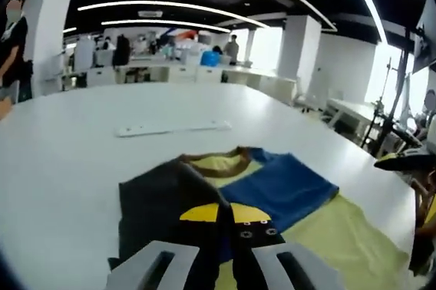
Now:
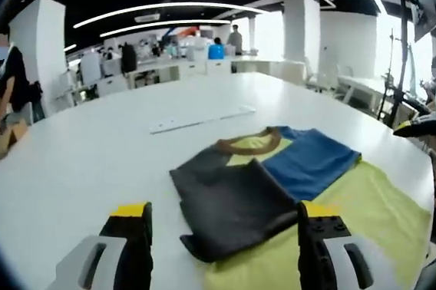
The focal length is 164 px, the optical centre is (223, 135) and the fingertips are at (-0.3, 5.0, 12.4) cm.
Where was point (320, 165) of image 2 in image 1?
[289, 197]
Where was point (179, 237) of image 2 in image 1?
[108, 259]
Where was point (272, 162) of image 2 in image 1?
[233, 188]
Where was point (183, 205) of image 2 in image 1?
[122, 225]
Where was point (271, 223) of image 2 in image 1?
[214, 259]
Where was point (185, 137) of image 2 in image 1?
[149, 146]
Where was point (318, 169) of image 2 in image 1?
[286, 202]
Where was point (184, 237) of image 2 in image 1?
[112, 260]
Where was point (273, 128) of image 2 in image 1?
[244, 149]
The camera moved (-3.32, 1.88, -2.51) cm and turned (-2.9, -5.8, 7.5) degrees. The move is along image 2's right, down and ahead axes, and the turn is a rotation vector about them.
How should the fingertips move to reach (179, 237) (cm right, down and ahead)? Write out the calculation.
In image 1: (108, 259)
Lens distortion: too large to triangulate
Depth by eye ≈ 14.4 cm
Right of the camera ≈ -4.6 cm
Down from the camera ≈ 10.7 cm
Offset = (right, down, depth) - fingertips = (-4.6, 10.7, 14.4) - (-0.3, 5.0, 12.4) = (-4.3, 5.7, 2.0) cm
Between the fingers? no
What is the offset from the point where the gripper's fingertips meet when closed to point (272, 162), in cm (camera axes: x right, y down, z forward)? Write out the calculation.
In image 1: (233, 188)
Lens distortion: too large to triangulate
Depth by eye ≈ 26.1 cm
Right of the camera ≈ 8.2 cm
Down from the camera ≈ 4.4 cm
Offset = (right, down, depth) - fingertips = (8.2, 4.4, 26.1) - (-0.3, 5.0, 12.4) = (8.5, -0.6, 13.7) cm
Between the fingers? no
